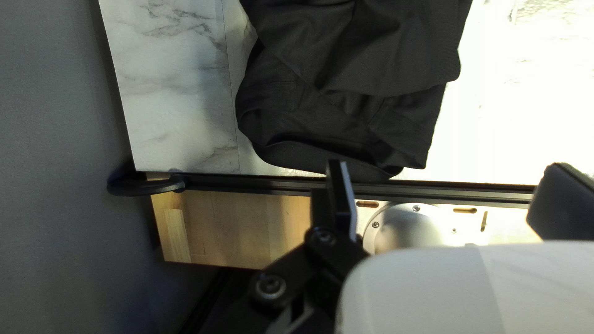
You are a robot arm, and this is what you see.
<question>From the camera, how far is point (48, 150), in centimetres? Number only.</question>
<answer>38.3</answer>
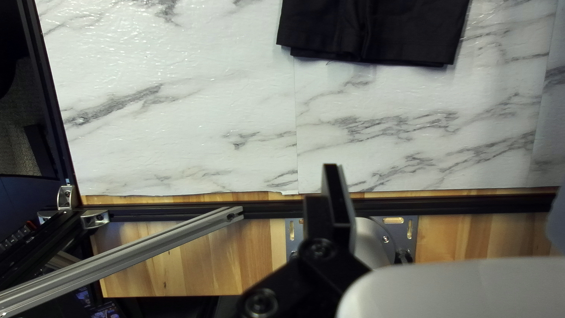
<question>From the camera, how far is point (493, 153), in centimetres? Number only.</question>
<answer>51.2</answer>
